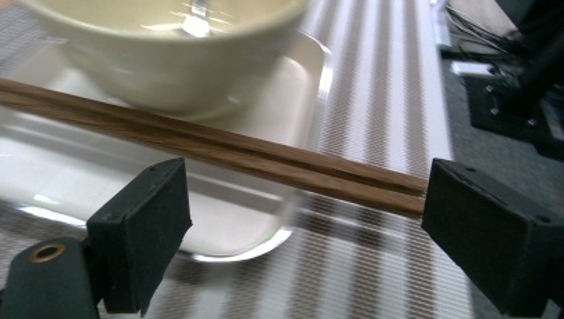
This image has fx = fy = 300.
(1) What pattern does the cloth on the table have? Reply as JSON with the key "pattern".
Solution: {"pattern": "stripes"}
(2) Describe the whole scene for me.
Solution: A table is covered with a cloth in white and grey-brown stripes, and a white tray with a cream bowl on it stands at the left. Long brown wooden sticks stretch across the front, between the black fingers of a gripper. At the right, past the table edge, there is a dark grey floor with some cables and black objects.
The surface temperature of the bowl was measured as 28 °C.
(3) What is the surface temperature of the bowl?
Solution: The bowl's surface temperature is 28 °C.
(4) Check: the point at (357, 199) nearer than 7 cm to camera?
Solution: no
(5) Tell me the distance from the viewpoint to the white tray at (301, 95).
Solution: It's 18.0 cm away.
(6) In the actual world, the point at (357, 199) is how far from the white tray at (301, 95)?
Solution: Somewhere around 8.1 cm.
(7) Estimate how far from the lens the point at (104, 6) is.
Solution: About 15.2 cm from the camera.
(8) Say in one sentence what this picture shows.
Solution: A cream bowl sits on a white tray on a striped cloth, with brown wooden sticks running across the view in front of it between two black gripper fingers.
